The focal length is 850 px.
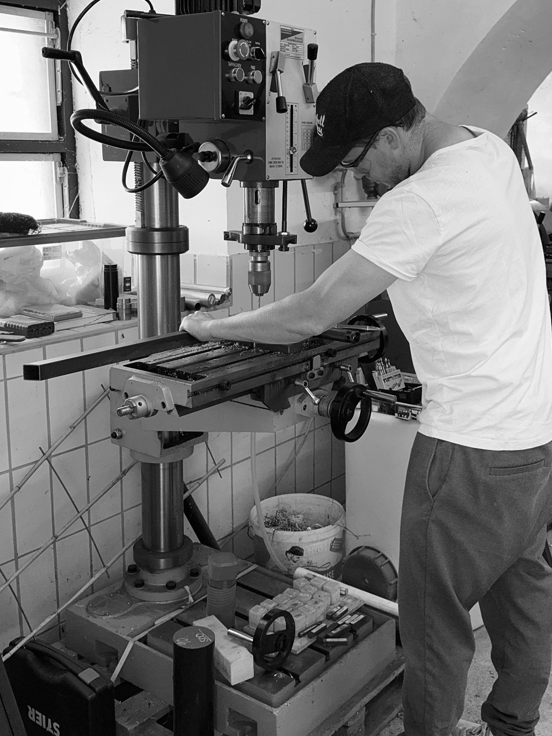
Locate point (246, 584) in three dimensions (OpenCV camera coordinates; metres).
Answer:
(-0.08, 0.57, 2.30)

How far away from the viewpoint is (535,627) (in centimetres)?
182

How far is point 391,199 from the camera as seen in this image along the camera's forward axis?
4.89 feet

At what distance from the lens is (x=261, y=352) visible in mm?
1720

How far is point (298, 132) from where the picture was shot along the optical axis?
1.67 meters

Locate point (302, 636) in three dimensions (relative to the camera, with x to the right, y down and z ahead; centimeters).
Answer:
(6, 61, 199)

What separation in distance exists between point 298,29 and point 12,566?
4.76ft

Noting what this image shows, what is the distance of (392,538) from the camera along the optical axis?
2451mm

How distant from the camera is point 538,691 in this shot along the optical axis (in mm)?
1877

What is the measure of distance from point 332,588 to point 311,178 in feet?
3.39

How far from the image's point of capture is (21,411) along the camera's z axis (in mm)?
2097

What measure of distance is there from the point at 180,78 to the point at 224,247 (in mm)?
935

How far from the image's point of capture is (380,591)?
2.31 meters

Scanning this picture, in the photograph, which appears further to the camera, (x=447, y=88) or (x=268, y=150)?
(x=447, y=88)

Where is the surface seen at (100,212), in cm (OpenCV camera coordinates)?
(-55, -49, 267)

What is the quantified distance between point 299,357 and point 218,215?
0.93 m

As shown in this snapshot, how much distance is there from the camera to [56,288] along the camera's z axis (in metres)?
2.43

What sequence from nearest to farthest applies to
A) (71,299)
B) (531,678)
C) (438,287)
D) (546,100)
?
(438,287) → (531,678) → (71,299) → (546,100)

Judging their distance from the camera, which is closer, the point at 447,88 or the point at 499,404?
the point at 499,404

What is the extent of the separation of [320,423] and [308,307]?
1.45m

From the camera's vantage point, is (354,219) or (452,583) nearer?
(452,583)

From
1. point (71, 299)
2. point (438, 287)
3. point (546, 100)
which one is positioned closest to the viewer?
point (438, 287)

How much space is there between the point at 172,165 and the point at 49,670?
1126 millimetres
